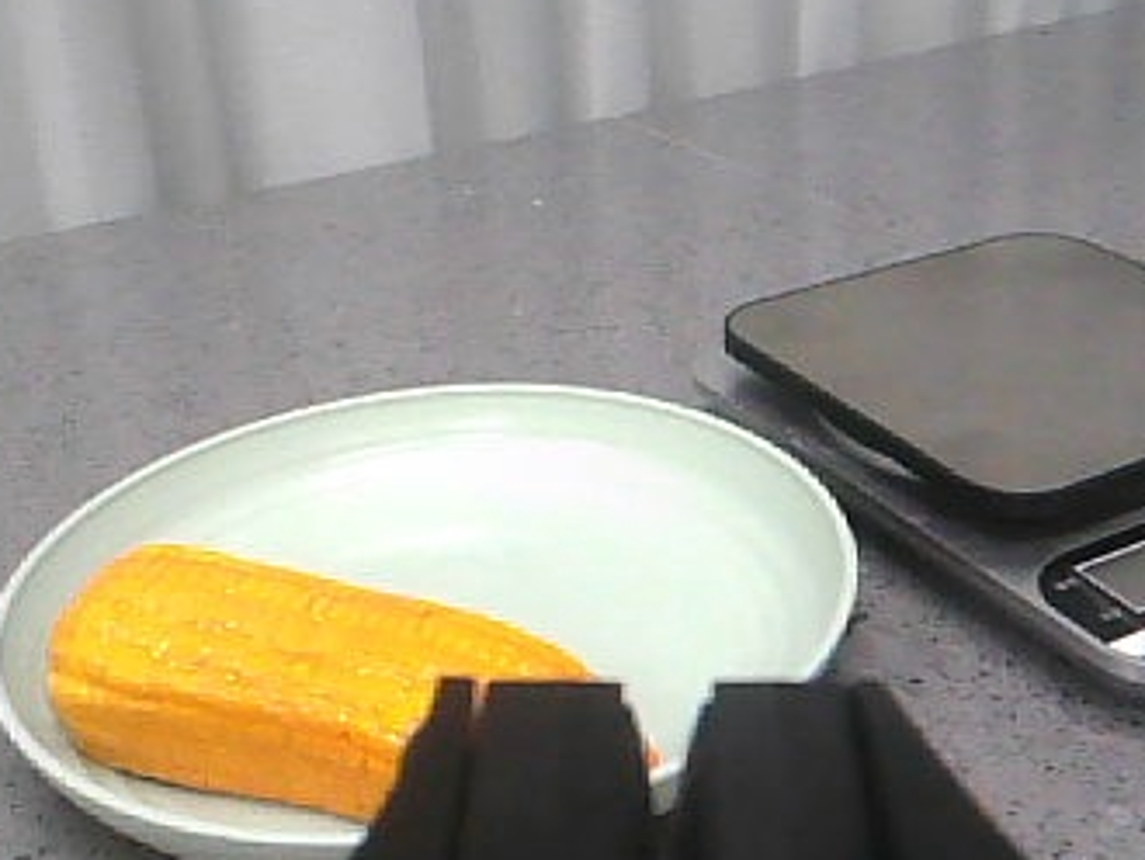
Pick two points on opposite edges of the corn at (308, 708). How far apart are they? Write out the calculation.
Physical span ≈ 4.7 cm
Opposite edges: (288, 799), (339, 579)
Span in the image = √((339 − 288)² + (799 − 579)²) = 226 px
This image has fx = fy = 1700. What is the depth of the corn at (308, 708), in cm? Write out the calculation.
Depth = focal length × physical span ÷ span in the image = 1700 × 4.7 ÷ 226 = 35.4 cm
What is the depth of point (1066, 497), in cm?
40.6
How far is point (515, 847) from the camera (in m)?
0.094
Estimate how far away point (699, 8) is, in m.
0.884
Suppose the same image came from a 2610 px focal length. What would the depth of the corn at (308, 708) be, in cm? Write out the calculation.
Depth = focal length × physical span ÷ span in the image = 2610 × 4.7 ÷ 226 = 54.3 cm
